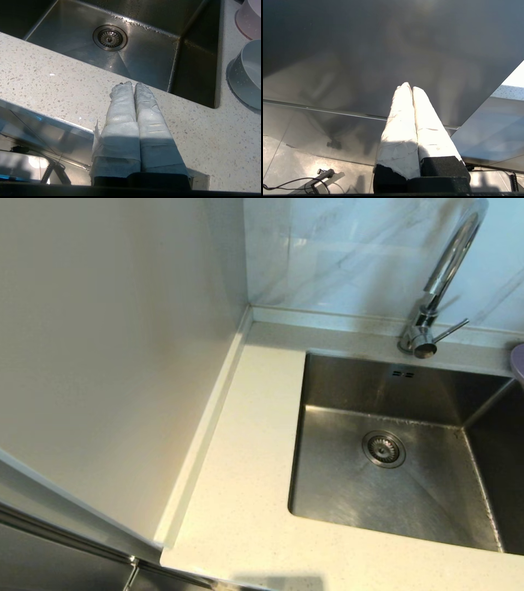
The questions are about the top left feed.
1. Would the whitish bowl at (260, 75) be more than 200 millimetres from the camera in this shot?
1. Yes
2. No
1. Yes
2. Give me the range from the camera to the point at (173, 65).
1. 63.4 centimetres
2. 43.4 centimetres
1. 63.4 centimetres
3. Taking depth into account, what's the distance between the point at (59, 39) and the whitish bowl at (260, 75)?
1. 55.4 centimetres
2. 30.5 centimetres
1. 55.4 centimetres
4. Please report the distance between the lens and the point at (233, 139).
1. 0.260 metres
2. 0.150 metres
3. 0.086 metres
1. 0.260 metres
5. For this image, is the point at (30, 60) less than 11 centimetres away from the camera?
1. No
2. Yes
1. No
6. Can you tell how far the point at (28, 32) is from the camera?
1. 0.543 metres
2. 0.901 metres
1. 0.543 metres
